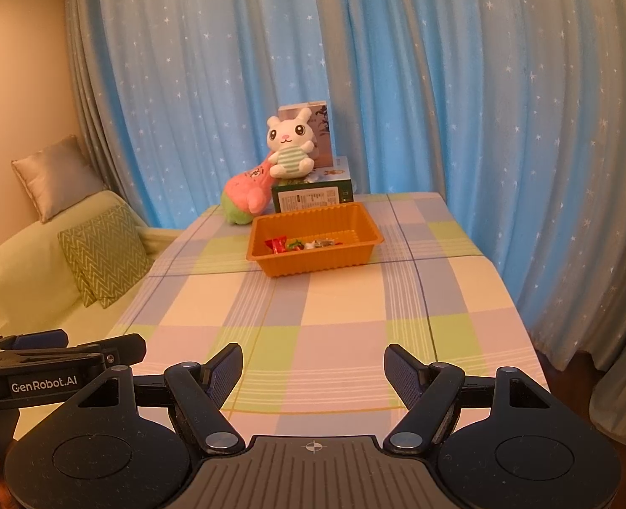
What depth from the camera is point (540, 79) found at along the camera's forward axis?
2.229 feet

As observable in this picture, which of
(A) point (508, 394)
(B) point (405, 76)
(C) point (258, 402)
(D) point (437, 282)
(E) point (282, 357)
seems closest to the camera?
(A) point (508, 394)

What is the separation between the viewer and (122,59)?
3.690 feet

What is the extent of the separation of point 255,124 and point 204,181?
400 mm

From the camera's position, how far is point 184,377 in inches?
3.23

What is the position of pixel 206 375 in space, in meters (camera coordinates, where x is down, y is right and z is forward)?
(0.039, -0.035, 0.094)

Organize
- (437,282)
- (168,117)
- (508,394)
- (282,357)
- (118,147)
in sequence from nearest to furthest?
(508,394) → (282,357) → (437,282) → (168,117) → (118,147)

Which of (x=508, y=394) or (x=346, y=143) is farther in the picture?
(x=346, y=143)

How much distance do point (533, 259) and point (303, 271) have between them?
969 millimetres

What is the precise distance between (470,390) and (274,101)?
1.17 metres

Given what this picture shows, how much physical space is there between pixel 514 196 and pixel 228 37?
1.16 meters

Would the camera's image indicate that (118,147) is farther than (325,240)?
Yes

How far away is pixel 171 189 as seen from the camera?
1.49 meters

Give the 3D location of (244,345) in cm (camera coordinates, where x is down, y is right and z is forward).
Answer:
(15.4, -11.7, 51.2)

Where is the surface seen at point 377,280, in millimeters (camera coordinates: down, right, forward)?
(51, 129, 620)

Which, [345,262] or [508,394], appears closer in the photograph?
[508,394]

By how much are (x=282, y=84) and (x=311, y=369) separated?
0.95 metres

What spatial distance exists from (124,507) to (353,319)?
519mm

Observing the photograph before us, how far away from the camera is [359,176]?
1032 mm

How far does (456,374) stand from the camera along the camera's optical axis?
8.3cm

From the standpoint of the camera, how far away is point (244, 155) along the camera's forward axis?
3.866 ft

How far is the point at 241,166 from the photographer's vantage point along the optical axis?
47.90 inches

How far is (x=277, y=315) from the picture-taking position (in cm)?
56.9
